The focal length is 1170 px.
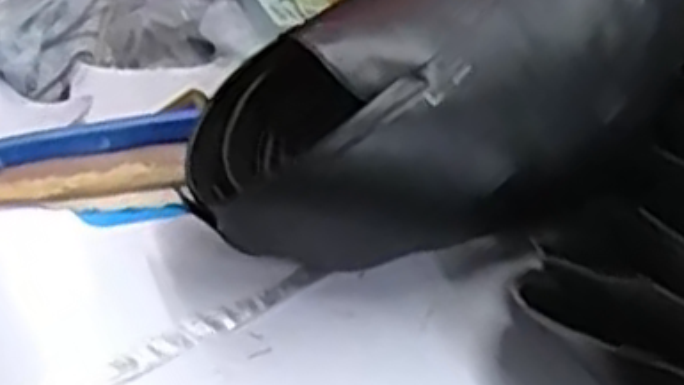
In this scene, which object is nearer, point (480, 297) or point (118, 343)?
point (118, 343)

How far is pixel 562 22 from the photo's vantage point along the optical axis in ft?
2.07

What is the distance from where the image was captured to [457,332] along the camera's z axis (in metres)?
0.62

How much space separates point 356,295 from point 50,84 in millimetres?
422

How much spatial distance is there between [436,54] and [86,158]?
21.3 cm

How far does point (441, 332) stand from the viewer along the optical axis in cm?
62.2

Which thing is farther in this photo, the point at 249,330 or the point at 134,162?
the point at 134,162

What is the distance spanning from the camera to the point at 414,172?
0.59 meters

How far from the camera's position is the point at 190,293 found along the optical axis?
1.980 ft

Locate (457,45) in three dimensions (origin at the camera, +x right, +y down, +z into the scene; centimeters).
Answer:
(5.7, -7.4, 60.3)

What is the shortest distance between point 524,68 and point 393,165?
0.09 m

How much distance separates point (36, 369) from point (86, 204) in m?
0.12

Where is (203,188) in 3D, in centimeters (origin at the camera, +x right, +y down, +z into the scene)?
(-7.0, -0.2, 59.1)

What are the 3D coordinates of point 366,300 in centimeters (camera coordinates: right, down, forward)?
(1.3, 5.8, 62.4)

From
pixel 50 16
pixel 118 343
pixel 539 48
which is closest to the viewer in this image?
pixel 118 343

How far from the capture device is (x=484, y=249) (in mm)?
670

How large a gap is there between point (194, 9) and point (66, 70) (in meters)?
0.12

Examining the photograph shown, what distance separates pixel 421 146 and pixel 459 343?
10.8 centimetres

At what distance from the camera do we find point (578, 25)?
2.083 ft

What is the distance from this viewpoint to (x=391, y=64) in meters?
0.59

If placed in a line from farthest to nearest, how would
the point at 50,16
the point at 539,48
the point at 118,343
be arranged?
the point at 50,16
the point at 539,48
the point at 118,343

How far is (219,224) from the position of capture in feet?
1.92

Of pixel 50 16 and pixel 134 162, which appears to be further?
pixel 50 16
